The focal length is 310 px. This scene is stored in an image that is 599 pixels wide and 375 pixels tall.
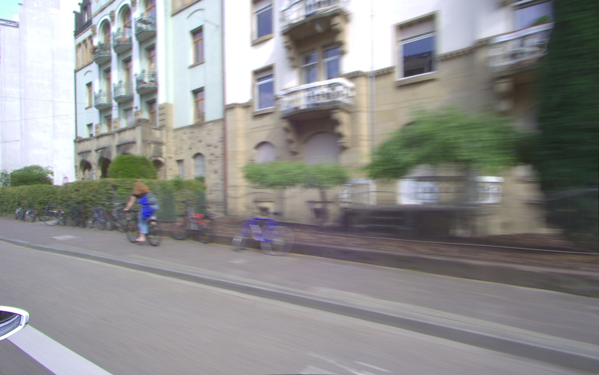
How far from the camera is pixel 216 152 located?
17.3m

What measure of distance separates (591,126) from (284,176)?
20.6 feet

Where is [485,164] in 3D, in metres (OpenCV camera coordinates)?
(3.22, -0.48, 5.31)

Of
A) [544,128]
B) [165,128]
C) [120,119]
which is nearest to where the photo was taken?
[544,128]

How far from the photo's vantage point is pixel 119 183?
1200 centimetres

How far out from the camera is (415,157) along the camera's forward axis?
19.5 ft

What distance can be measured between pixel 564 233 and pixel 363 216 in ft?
14.8

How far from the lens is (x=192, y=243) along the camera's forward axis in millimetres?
8537

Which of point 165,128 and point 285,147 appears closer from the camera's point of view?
point 285,147

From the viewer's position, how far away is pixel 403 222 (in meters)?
8.08

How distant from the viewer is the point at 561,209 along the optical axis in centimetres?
469

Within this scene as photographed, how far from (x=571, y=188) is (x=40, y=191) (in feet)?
71.9

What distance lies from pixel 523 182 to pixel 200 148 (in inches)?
614

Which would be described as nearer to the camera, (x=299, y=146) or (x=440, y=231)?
(x=440, y=231)

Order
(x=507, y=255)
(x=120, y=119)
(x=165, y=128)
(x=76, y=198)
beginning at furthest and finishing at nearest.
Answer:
(x=120, y=119)
(x=165, y=128)
(x=76, y=198)
(x=507, y=255)

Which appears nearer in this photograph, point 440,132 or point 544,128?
point 544,128

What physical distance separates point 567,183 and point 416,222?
3859 millimetres

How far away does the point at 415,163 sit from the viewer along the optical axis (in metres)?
6.07

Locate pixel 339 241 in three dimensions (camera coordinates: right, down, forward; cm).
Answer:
(90, 106, 700)

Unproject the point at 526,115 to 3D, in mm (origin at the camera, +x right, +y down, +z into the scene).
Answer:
(6770, -2234, 9161)

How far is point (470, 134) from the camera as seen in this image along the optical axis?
5515 mm

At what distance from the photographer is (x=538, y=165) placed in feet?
16.4

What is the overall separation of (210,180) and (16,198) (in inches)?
501
